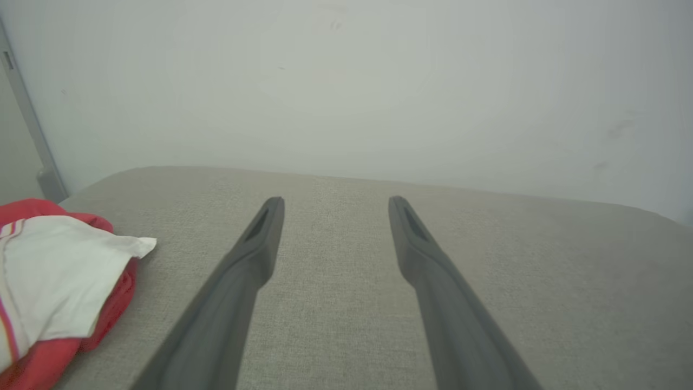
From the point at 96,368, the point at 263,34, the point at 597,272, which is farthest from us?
the point at 263,34

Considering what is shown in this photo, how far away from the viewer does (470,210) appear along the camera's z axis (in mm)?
408

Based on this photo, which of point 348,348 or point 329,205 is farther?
point 329,205

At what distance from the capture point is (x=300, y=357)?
0.198 meters

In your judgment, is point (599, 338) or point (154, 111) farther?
point (154, 111)

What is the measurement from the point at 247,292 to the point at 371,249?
245 millimetres

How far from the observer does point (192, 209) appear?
1.152 feet

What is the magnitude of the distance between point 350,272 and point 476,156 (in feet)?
1.830

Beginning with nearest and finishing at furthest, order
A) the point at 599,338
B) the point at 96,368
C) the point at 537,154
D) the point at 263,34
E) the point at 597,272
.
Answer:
the point at 96,368 < the point at 599,338 < the point at 597,272 < the point at 263,34 < the point at 537,154

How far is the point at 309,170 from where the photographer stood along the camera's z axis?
0.692 metres

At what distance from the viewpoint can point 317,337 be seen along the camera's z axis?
0.212m

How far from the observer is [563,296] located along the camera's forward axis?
267mm

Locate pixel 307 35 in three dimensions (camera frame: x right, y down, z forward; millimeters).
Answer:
(-74, -315, 550)

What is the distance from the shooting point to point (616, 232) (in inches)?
15.48

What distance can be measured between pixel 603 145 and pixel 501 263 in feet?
2.160

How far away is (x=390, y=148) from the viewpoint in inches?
26.31

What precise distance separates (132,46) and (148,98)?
11.2cm

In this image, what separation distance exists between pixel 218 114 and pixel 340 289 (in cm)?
54.3

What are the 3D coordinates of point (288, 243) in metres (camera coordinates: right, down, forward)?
(-0.062, 0.066, 0.304)

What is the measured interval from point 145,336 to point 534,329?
330mm

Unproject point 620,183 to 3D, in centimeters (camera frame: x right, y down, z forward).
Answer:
(80.2, -0.7, 72.2)

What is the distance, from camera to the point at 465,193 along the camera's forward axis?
46.4cm

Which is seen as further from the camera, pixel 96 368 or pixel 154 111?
pixel 154 111
